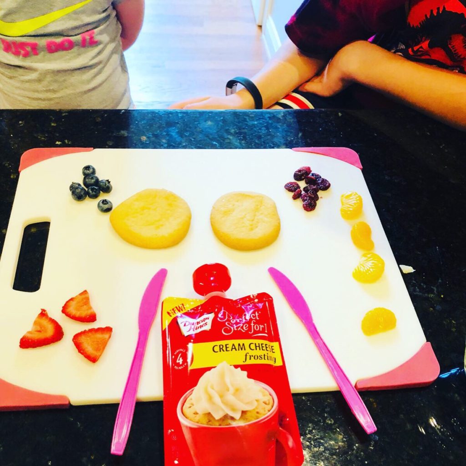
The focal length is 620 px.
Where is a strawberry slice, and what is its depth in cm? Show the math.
Pixel: (42, 332)
Opposite edges: (19, 347), (57, 322)
Apparent size = sqrt((57 - 19)**2 + (347 - 322)**2) = 45 px
Real size ~ 3.9 cm
Depth = focal length * real size / apparent size = 620 * 3.9 / 45 = 53.7 cm
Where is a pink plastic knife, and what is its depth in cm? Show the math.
Pixel: (136, 362)
Opposite edges: (115, 454), (161, 268)
Apparent size = sqrt((161 - 115)**2 + (454 - 268)**2) = 192 px
Real size ~ 15.9 cm
Depth = focal length * real size / apparent size = 620 * 15.9 / 192 = 51.3 cm
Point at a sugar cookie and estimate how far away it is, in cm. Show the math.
Pixel: (152, 219)
Opposite edges: (110, 220), (190, 217)
Apparent size = sqrt((190 - 110)**2 + (220 - 217)**2) = 80 px
Real size ~ 7.8 cm
Depth = focal length * real size / apparent size = 620 * 7.8 / 80 = 60.5 cm
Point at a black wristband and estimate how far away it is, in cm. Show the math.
Pixel: (247, 88)
Opposite edges: (230, 80), (262, 99)
Apparent size = sqrt((262 - 230)**2 + (99 - 80)**2) = 37 px
Real size ~ 4.8 cm
Depth = focal length * real size / apparent size = 620 * 4.8 / 37 = 80.4 cm
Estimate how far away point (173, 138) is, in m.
0.702
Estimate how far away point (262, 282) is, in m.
0.583
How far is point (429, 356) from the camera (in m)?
0.546
